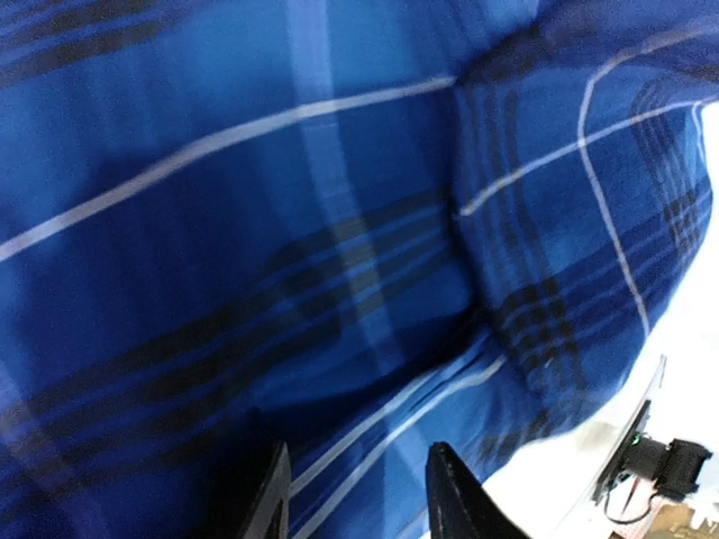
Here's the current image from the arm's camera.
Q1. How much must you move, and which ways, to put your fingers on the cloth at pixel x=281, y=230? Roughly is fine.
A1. 1 inch left / 2 inches up / 2 inches forward

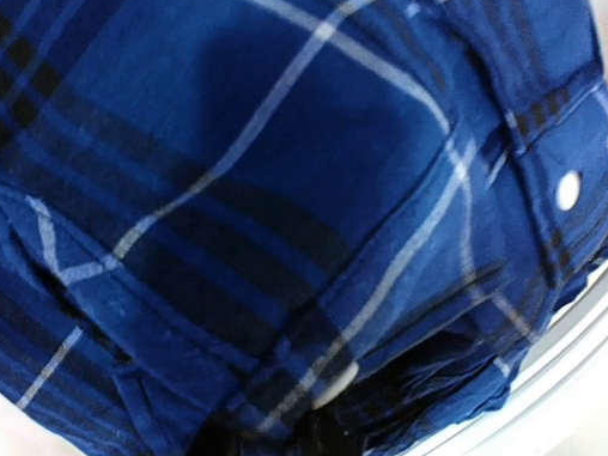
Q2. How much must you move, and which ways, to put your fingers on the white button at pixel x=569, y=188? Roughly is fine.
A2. 4 inches right / 2 inches up / 2 inches forward

